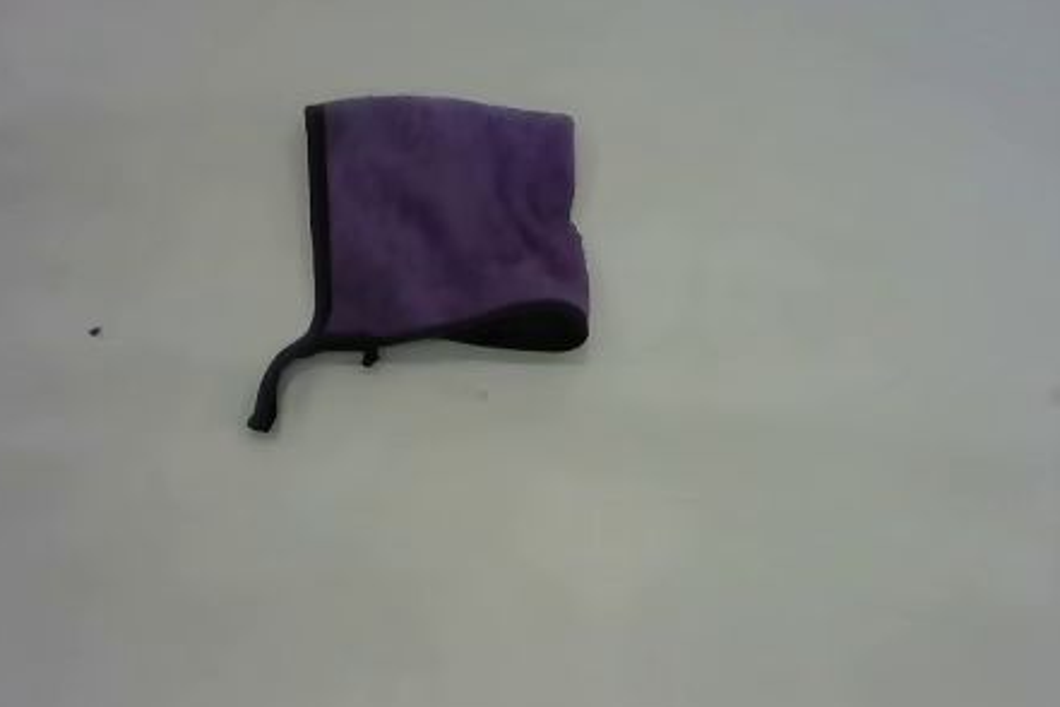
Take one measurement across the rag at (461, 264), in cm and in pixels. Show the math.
Actual size ≈ 10.7 cm
Endpoints: (313, 264), (585, 264)
Size in the image = 585 - 313 = 272 px
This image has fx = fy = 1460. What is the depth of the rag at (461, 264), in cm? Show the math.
Distance = focal length × actual size / size in the image = 1460 × 10.7 / 272 = 57.4 cm
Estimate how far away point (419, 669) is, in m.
0.499
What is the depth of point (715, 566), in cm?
52.3
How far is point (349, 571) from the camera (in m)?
0.517
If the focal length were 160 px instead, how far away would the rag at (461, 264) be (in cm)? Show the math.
Distance = focal length × actual size / size in the image = 160 × 10.7 / 272 = 6.3 cm
